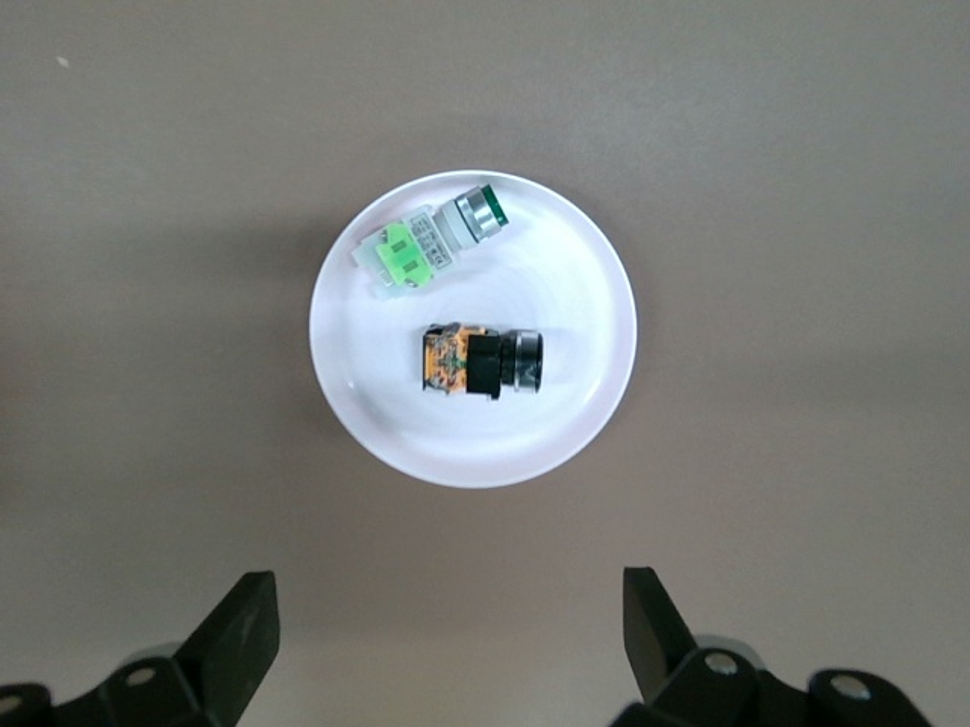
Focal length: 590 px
Q1. In the gripper's own coordinates, how far up or down is the plate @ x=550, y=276 from its approach axis? Measure in cm. Round it.
A1. 9cm up.

Q2. How far to go forward till I'm level with the plate? Measure in cm. Round it.
A2. Approx. 19cm.

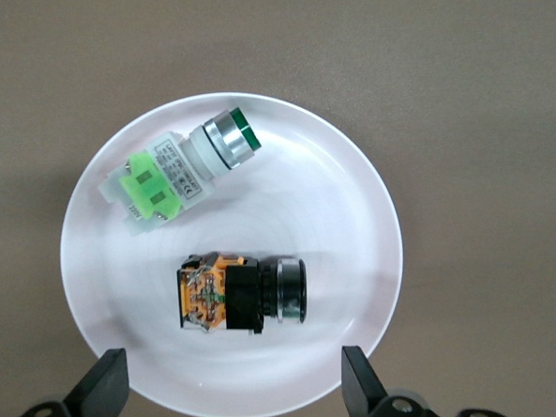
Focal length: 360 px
Q3. In the gripper's own coordinates, how far up or down is the plate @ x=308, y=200 from its approach axis? Measure in cm. Round it.
A3. 7cm up.

Q4. How far to go forward till I'm level with the plate? Measure in cm. Round it.
A4. Approx. 5cm.

